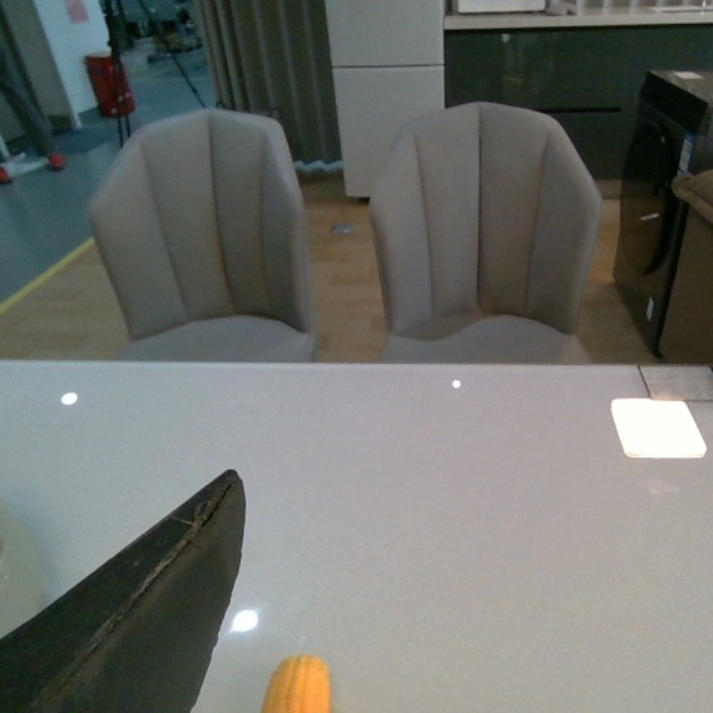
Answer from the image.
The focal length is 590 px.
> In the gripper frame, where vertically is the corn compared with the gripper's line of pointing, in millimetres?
291 mm down
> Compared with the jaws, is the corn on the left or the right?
left
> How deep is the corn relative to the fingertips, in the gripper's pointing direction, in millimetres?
139 mm
